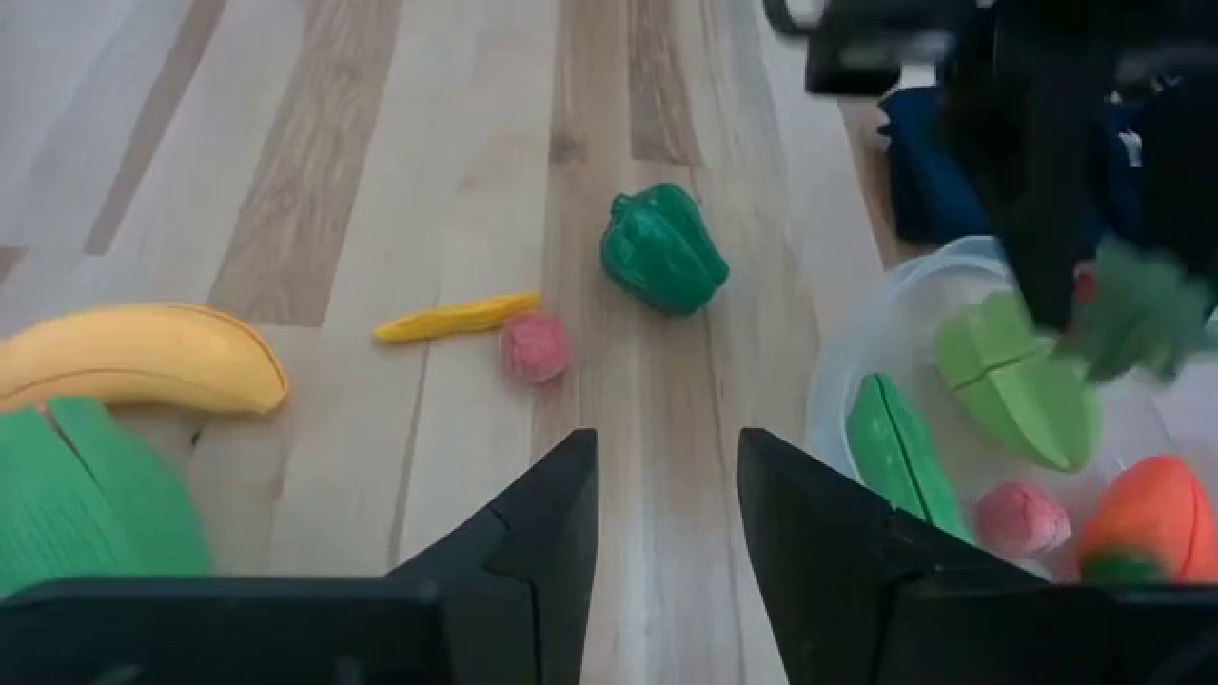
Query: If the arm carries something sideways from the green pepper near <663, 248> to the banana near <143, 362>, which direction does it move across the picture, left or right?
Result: Left
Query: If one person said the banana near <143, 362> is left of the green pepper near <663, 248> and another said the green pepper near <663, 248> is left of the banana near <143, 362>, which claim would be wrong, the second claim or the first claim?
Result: The second claim
